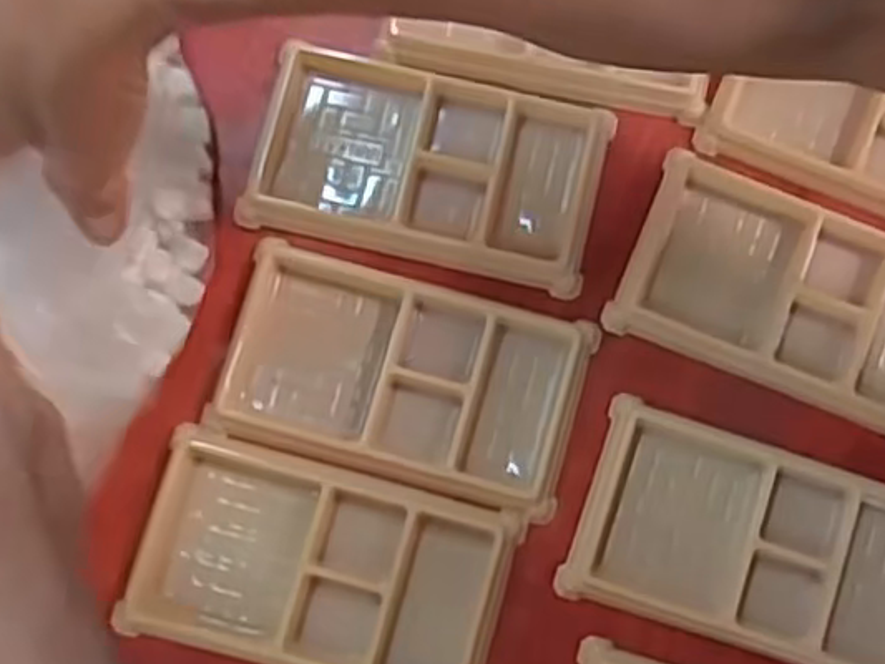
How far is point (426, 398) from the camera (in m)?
0.398
